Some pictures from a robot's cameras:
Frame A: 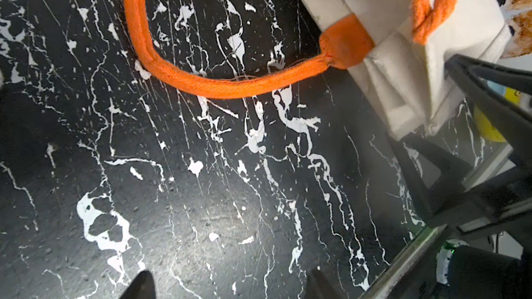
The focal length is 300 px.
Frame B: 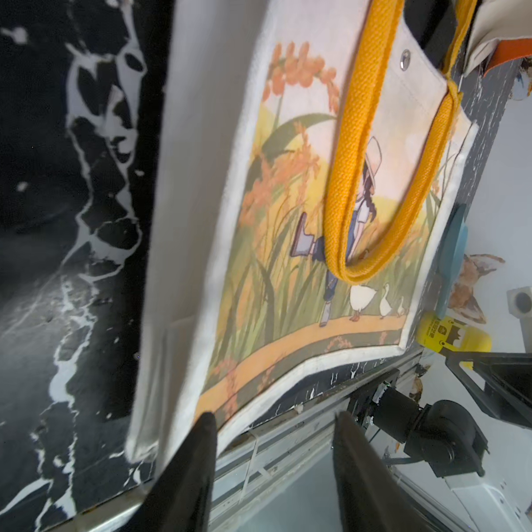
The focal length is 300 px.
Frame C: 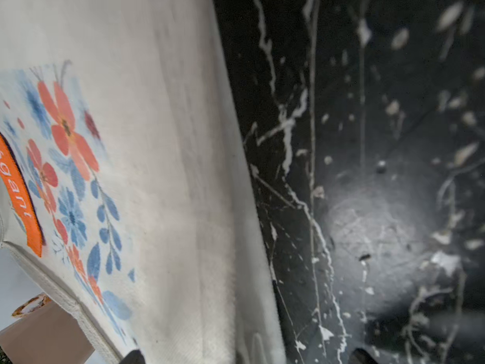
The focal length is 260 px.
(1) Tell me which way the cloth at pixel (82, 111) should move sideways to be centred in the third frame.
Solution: right
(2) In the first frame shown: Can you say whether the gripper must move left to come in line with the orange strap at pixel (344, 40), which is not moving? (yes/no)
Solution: no
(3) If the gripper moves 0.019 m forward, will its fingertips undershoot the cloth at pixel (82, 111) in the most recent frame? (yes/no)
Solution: yes
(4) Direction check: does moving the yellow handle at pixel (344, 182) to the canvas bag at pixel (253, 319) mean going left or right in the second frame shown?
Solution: left
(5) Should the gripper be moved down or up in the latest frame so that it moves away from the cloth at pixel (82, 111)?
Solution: down
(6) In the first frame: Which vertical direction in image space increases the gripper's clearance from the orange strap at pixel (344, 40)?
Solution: down
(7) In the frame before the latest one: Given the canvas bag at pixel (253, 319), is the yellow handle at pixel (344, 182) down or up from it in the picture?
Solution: up
